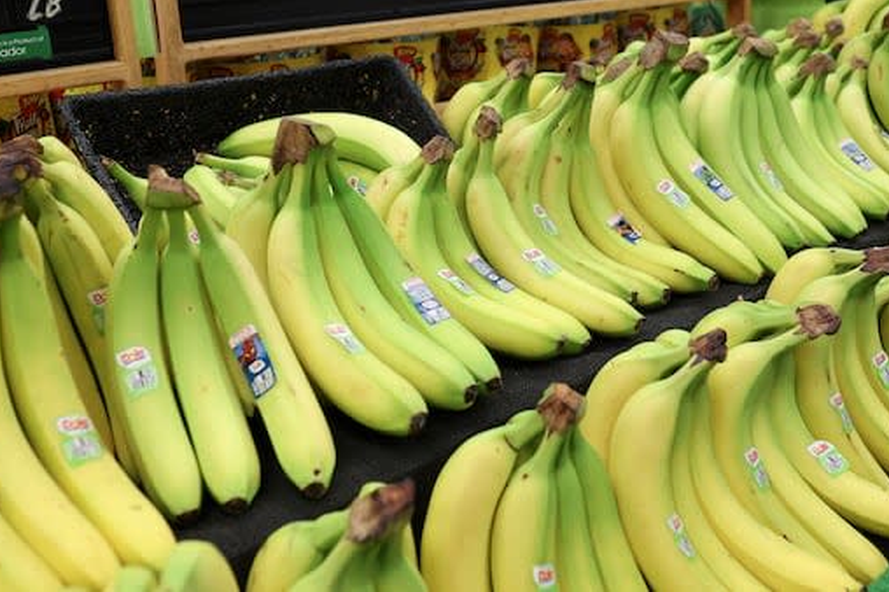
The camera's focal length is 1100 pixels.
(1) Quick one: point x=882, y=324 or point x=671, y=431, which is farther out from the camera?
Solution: point x=882, y=324
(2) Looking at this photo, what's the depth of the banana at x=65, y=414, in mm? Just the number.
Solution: 543
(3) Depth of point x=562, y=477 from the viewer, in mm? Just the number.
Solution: 569
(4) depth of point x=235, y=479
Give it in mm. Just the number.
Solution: 558
